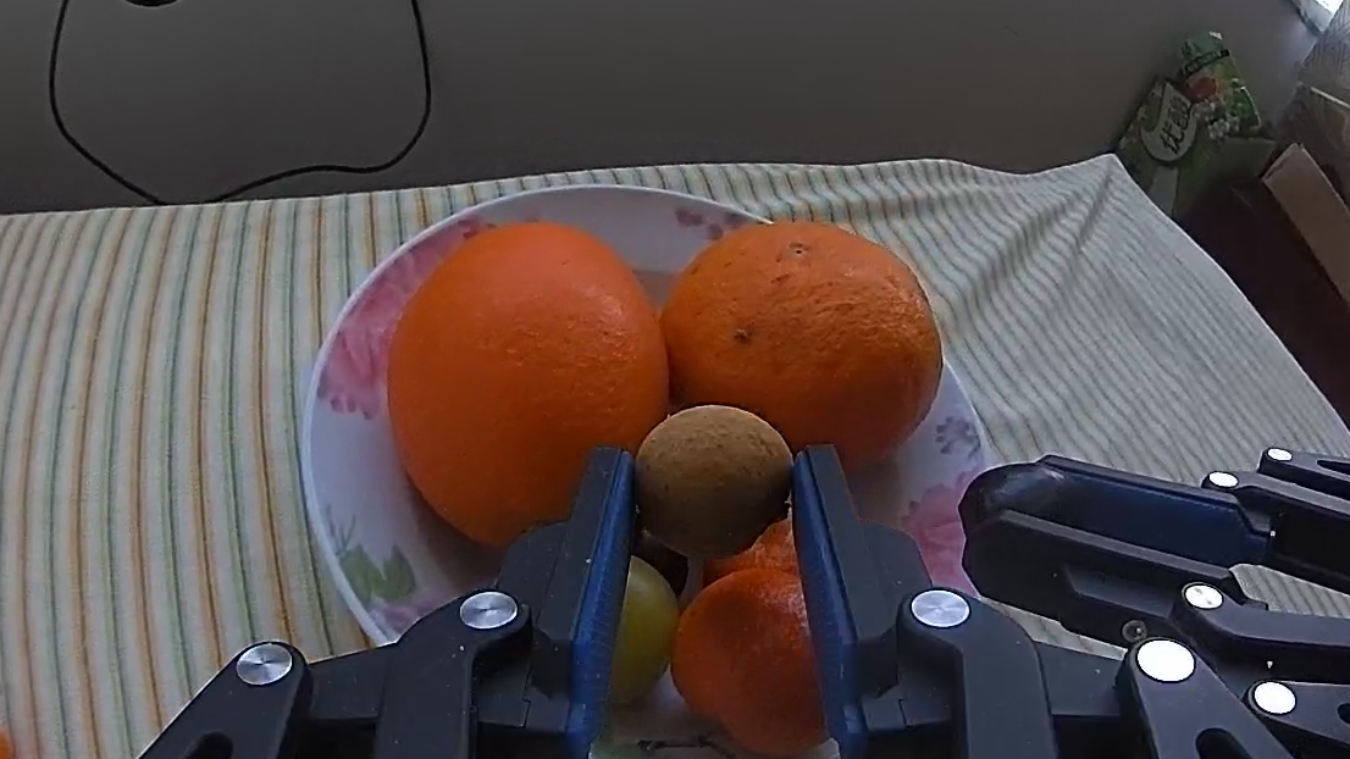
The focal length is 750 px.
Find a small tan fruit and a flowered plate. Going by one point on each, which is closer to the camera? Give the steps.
Small tan fruit: pixel (712, 475), depth ~ 11.5 cm
Flowered plate: pixel (393, 558), depth ~ 14.1 cm
Compare the depths: 11.5 < 14.1
Answer: small tan fruit
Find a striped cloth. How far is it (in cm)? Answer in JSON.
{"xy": [108, 381], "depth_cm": 16.5}
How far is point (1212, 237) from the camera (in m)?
0.724
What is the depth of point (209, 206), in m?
0.226
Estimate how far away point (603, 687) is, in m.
0.079
